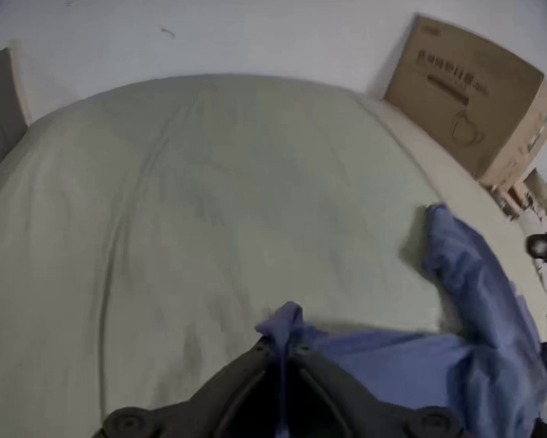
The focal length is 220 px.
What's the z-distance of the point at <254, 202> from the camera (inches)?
The camera is 9.3 in from the point at <254, 202>.
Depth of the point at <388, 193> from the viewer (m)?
Somewhere near 0.301 m.
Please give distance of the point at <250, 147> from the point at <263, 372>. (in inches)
About 11.5 in apart.
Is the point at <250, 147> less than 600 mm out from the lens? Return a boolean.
true
